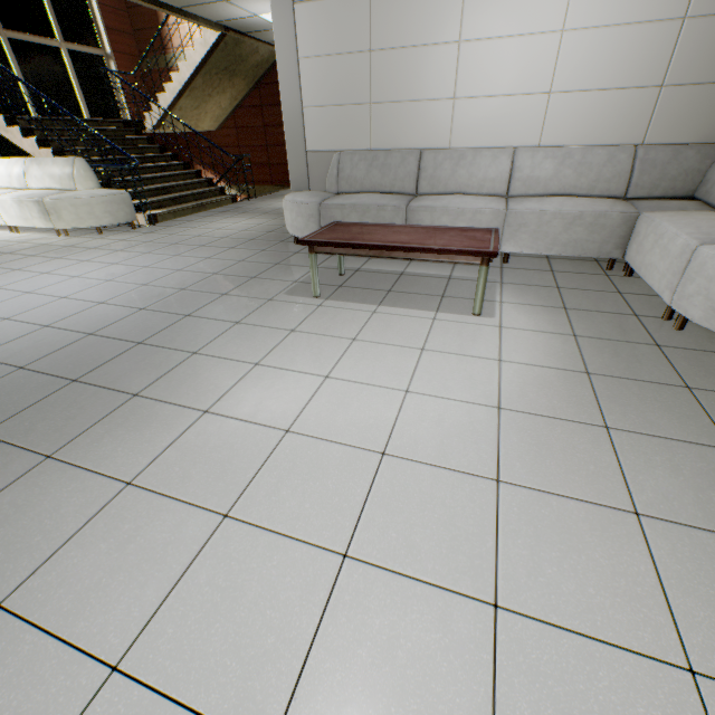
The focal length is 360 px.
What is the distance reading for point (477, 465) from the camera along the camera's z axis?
1.58 metres

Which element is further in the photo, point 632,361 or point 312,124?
point 312,124

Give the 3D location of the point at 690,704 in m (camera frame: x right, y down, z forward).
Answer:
(0.85, 0.88, 0.91)

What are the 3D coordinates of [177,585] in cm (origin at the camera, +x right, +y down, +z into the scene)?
(-60, 76, 119)

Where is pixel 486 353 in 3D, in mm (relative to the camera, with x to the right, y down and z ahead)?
(862, -26, 2389)

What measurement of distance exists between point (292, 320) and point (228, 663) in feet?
7.35

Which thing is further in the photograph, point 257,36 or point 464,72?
point 257,36

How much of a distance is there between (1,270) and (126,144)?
17.1ft

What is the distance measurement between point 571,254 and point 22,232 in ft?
27.8

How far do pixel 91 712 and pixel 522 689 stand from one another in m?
1.13

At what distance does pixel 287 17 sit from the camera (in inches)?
166

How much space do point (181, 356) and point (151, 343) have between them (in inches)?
14.6

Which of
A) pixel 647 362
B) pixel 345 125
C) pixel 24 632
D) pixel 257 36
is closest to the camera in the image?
pixel 24 632

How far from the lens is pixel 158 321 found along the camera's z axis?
2.96 meters

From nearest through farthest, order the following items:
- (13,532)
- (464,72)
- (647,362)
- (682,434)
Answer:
(13,532)
(682,434)
(647,362)
(464,72)

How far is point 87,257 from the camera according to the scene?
4.71 metres

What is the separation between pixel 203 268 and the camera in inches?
164

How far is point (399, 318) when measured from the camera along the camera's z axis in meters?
2.88

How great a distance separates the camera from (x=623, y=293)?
10.5 feet

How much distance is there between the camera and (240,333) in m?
2.73

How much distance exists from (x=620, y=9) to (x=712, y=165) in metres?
1.73

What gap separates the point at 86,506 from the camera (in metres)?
1.46

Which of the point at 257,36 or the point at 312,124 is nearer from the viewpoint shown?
the point at 312,124
